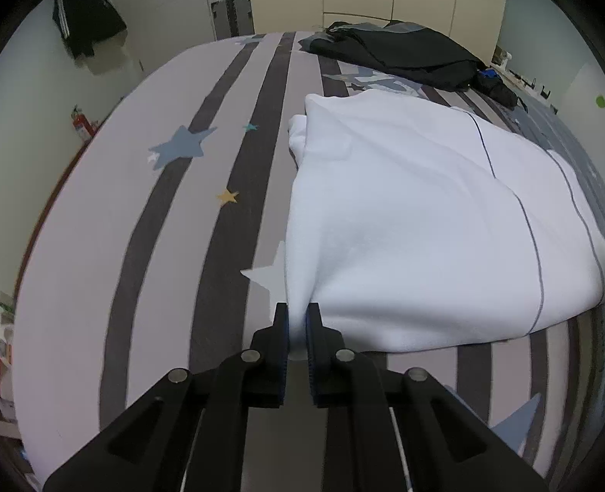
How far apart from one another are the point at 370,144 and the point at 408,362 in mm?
198

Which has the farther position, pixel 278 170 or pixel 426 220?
pixel 278 170

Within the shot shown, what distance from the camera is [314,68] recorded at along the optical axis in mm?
375

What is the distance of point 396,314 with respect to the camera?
13.9 cm

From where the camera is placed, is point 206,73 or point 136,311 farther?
point 206,73

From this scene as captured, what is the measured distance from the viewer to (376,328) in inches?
5.64

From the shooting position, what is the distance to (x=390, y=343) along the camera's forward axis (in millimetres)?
144

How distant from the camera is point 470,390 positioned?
0.425ft

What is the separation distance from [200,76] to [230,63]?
85 millimetres

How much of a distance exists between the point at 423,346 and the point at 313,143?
0.20m

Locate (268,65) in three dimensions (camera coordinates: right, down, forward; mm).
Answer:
(-70, -384, 391)

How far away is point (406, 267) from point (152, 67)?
2.51m

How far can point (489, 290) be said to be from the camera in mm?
137

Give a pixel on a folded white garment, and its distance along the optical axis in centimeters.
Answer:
(418, 225), 16.1 centimeters

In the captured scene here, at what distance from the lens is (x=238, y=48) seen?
48.8 centimetres

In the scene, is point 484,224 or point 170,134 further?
point 170,134

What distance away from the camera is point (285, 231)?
7.89 inches

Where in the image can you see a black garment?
(87, 25)

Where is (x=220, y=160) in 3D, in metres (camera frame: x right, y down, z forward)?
(-0.094, -0.098, 0.247)
